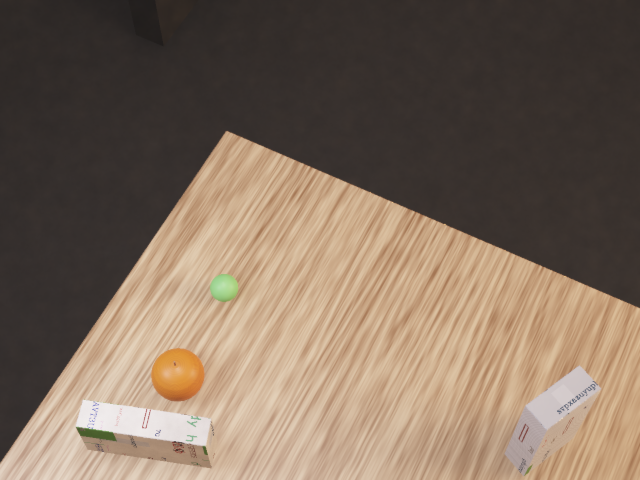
The depth of the box at (147,433) is 1.40 m.
The photo places the ball at (224,287) at a depth of 1.55 m.
Of the spot at (165,58) and the spot at (161,439), the one in front from the camera's view is the spot at (161,439).
A string stretched from the box at (147,433) to the spot at (229,298) would measure 0.25 m.
The distance from the camera to the spot at (296,42) is 2.95 m.
Looking through the camera, the spot at (229,298) is about 1.56 m away.
